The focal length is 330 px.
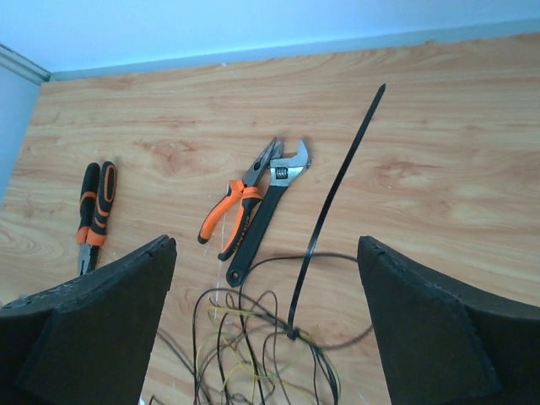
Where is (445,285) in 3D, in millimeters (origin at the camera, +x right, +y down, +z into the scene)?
(49, 23, 89)

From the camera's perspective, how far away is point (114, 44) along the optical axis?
54.8cm

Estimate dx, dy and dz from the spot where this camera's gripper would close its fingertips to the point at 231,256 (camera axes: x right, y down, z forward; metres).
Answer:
(-0.038, 0.049, 0.256)

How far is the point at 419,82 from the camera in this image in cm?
35.6

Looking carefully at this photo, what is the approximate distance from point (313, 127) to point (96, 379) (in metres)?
0.357

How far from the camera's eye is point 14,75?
0.693 meters

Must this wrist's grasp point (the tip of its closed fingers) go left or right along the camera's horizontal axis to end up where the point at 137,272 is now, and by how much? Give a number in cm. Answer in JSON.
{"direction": "left", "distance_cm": 3.6}

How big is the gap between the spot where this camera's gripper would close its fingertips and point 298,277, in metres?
0.227

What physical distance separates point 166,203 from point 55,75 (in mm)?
486

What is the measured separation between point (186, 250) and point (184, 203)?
0.214 feet

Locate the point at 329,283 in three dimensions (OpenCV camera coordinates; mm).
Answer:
(65, 88, 347)

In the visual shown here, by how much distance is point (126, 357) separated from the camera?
0.099 meters

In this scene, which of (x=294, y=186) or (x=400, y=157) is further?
(x=294, y=186)

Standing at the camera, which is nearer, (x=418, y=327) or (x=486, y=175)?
(x=418, y=327)

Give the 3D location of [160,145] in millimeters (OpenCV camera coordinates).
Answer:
(-164, -84, 503)

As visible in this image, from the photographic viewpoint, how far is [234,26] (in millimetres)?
444

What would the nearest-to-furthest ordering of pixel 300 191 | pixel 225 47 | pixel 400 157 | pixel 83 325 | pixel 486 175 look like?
pixel 83 325
pixel 486 175
pixel 400 157
pixel 300 191
pixel 225 47

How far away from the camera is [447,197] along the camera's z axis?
31.8cm

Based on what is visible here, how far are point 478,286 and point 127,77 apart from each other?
0.603 meters

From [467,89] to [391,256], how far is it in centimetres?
30.2

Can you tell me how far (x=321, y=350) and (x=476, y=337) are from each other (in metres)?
0.296

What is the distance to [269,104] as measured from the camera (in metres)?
0.435

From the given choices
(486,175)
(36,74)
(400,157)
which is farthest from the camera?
(36,74)

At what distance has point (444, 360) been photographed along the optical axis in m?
0.078

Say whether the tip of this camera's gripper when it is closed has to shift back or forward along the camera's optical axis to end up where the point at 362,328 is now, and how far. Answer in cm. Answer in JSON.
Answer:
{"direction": "forward", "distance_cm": 17.4}

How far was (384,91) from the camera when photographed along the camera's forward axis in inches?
14.62

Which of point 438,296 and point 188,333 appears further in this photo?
point 188,333
